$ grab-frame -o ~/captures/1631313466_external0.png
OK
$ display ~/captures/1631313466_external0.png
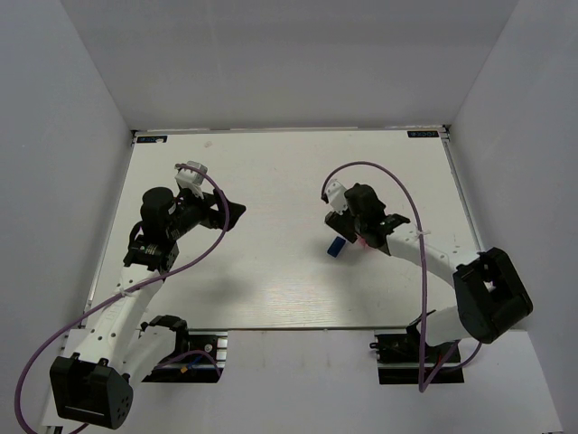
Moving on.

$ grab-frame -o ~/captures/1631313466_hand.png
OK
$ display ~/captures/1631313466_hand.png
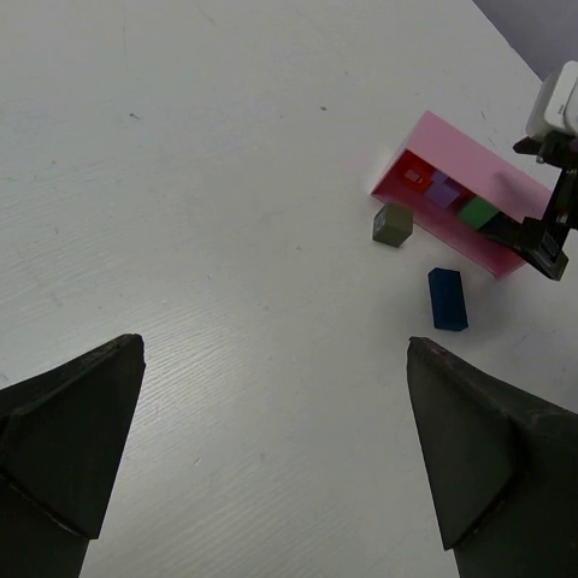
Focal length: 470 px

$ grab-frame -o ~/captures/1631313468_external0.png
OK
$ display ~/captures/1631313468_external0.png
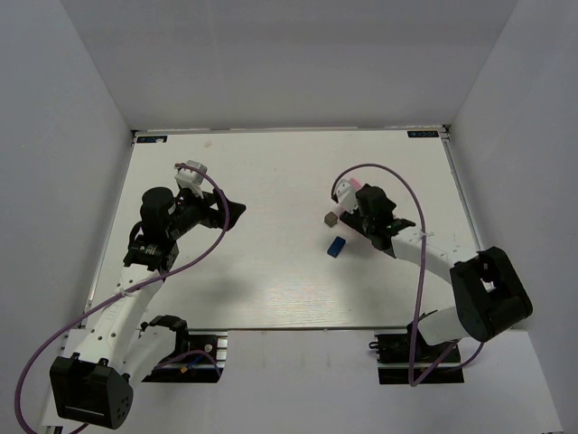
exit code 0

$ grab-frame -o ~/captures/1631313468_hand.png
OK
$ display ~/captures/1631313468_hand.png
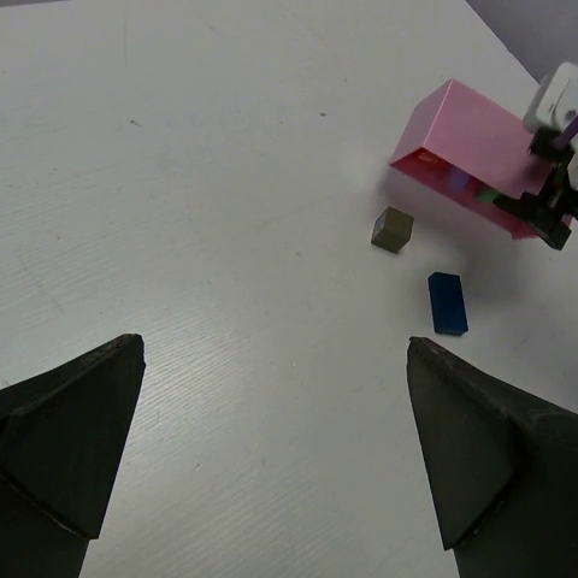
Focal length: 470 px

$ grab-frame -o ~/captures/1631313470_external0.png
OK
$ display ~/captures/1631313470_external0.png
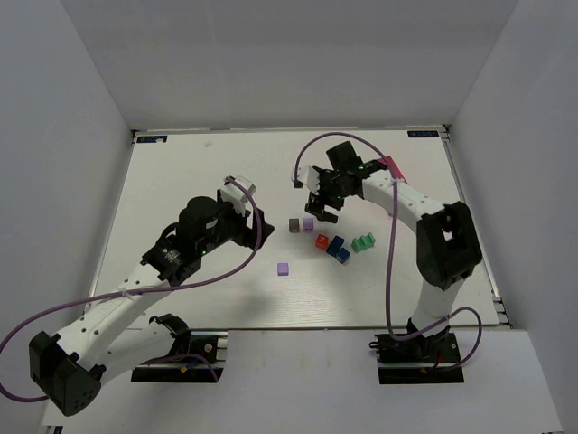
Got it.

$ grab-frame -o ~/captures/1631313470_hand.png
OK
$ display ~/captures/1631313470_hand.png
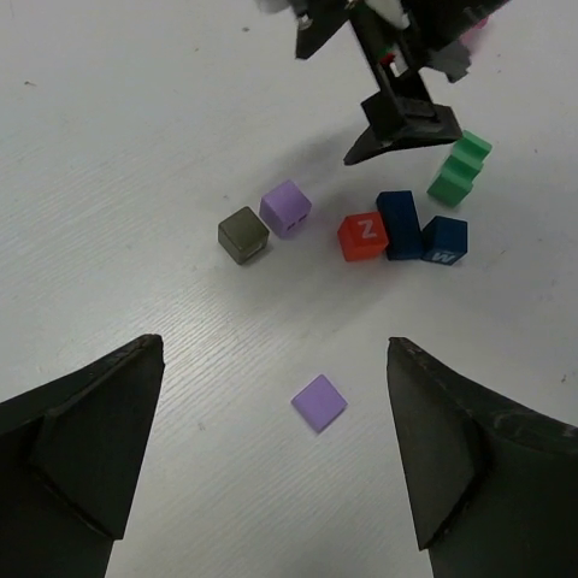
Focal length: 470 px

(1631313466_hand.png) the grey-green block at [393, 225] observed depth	45.0 centimeters
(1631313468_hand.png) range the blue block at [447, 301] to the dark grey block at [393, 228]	8.8 centimeters
